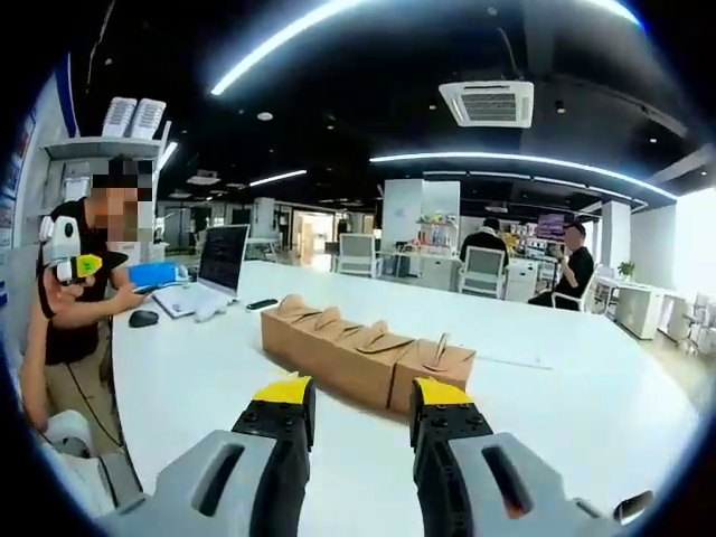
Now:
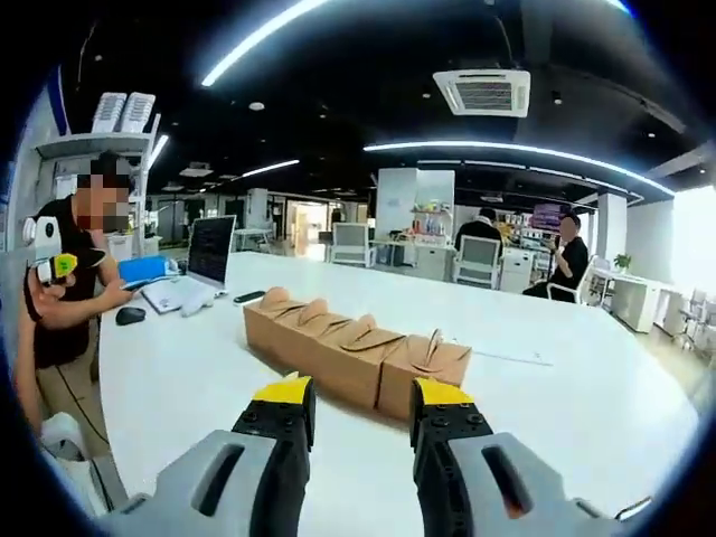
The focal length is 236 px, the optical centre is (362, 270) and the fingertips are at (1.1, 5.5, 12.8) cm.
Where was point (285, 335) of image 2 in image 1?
[302, 339]
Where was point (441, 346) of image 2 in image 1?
[448, 348]
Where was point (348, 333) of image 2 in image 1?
[362, 338]
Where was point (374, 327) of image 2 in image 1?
[386, 331]
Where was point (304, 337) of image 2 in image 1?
[321, 341]
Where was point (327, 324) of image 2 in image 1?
[341, 330]
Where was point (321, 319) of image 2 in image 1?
[336, 325]
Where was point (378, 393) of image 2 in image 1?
[390, 393]
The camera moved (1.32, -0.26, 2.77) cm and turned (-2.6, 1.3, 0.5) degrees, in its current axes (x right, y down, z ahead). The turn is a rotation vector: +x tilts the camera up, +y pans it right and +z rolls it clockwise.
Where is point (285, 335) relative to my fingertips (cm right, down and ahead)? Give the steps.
Same point in image 1: (302, 339)
Lens distortion: too large to triangulate
Depth by eye ≈ 34.6 cm
Right of the camera ≈ -12.0 cm
Down from the camera ≈ 10.2 cm
From the fingertips = (right, down, depth) - fingertips = (-12.0, 10.2, 34.6) - (1.1, 5.5, 12.8) = (-13.1, 4.7, 21.8) cm
Is that point where the fingertips would close? no
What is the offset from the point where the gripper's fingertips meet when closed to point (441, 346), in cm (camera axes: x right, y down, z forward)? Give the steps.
Same point in image 1: (448, 348)
Lens distortion: too large to triangulate
Depth by eye ≈ 29.2 cm
Right of the camera ≈ 10.6 cm
Down from the camera ≈ 10.2 cm
From the fingertips = (right, down, depth) - fingertips = (10.6, 10.2, 29.2) - (1.1, 5.5, 12.8) = (9.5, 4.7, 16.4) cm
Is that point where the fingertips would close? no
